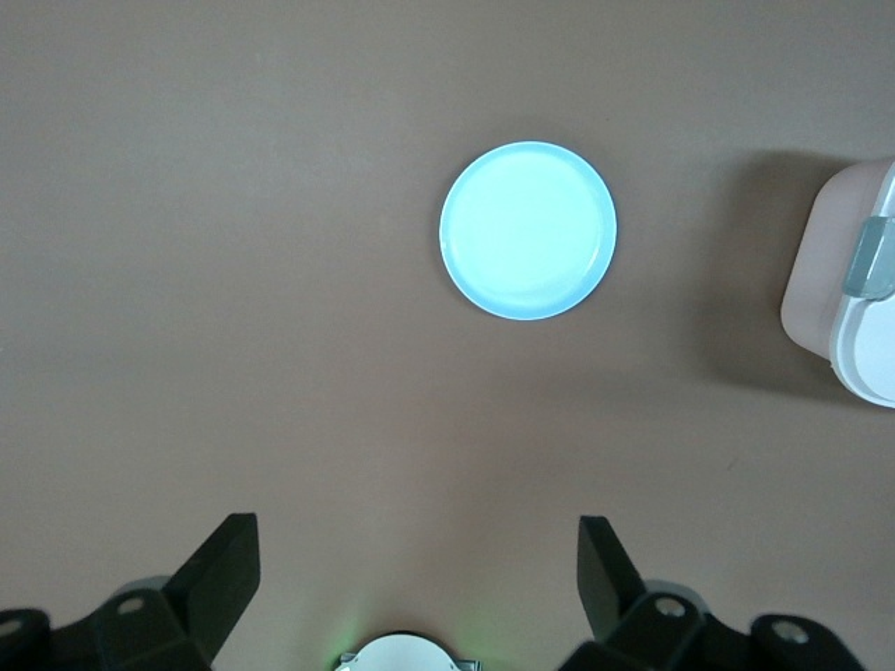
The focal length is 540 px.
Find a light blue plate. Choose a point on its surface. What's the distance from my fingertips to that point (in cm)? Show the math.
Where the fingertips would meet: pixel (417, 546), depth ≈ 16.4 cm
Light blue plate: pixel (529, 210), depth ≈ 57.5 cm
Ahead = object depth - fingertip depth = 57.5 - 16.4 = 41.1 cm
Right of the fingertips ≈ 9.3 cm
Down from the fingertips ≈ -20.2 cm
Straight-line distance = sqrt(ahead^2 + right^2 + down^2) = sqrt(41.1^2 + 9.3^2 + (-20.2)^2) = 46.7 cm
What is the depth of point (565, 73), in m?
0.55
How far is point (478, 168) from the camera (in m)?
0.56
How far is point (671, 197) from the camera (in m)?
0.57
